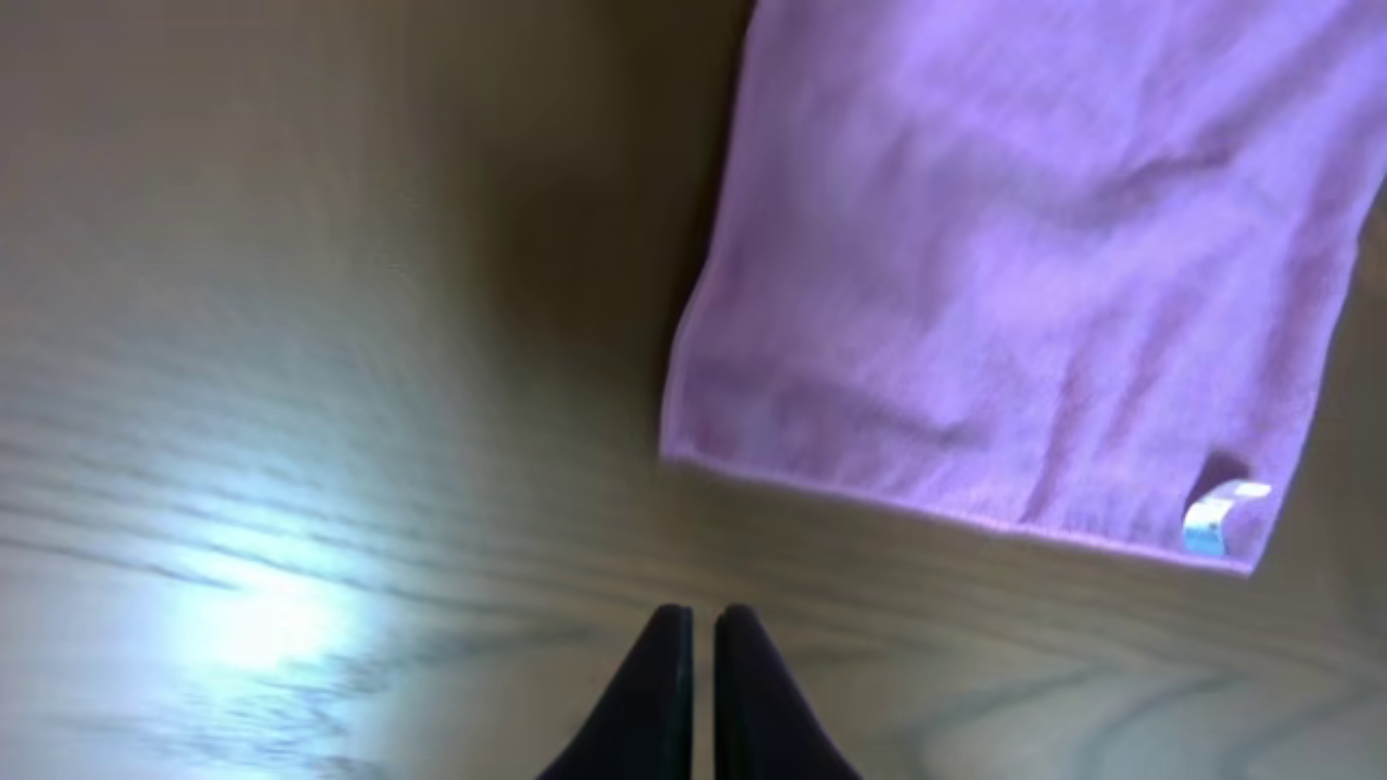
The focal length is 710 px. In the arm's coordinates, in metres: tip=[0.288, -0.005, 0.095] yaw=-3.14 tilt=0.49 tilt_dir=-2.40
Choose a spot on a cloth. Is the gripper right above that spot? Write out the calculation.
Cloth: pixel (1052, 183)
Going straight down, the gripper lands at: (552, 461)
Gap right in the image ~ 0.170 m
Gap up in the image ~ 0.087 m
Image right, in the arm's axes = (cos(yaw), sin(yaw)) = (cos(-3.14), sin(-3.14)) = (-1.000, -0.002)
Image up, in the arm's axes = (-sin(yaw), cos(yaw)) = (0.002, -1.000)
Move = gap right * image right + gap up * image up = 0.170 * (-1.000, -0.002) + 0.087 * (0.002, -1.000) = (-0.170, -0.087) m
Goal = tip + move = (0.288, -0.005) + (-0.170, -0.087) = (0.118, -0.092) m
Distance to move = sqrt((-0.170)**2 + (-0.087)**2) = 0.191 m
Lined up (within 0.02 m)? 0.191 >= 0.02, so no
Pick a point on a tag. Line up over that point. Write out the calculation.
Tag: pixel (1240, 490)
Going straight down, the gripper lands at: (552, 461)
Gap right in the image ~ 0.270 m
Gap up in the image ~ -0.028 m
Image right, in the arm's axes = (cos(yaw), sin(yaw)) = (cos(-3.14), sin(-3.14)) = (-1.000, -0.002)
Image up, in the arm's axes = (-sin(yaw), cos(yaw)) = (0.002, -1.000)
Move = gap right * image right + gap up * image up = 0.270 * (-1.000, -0.002) + (-0.028) * (0.002, -1.000) = (-0.270, 0.027) m
Goal = tip + move = (0.288, -0.005) + (-0.270, 0.027) = (0.018, 0.022) m
Distance to move = sqrt((-0.270)**2 + 0.027**2) = 0.271 m
Already lined up (within 0.02 m)? 0.271 >= 0.02, so no
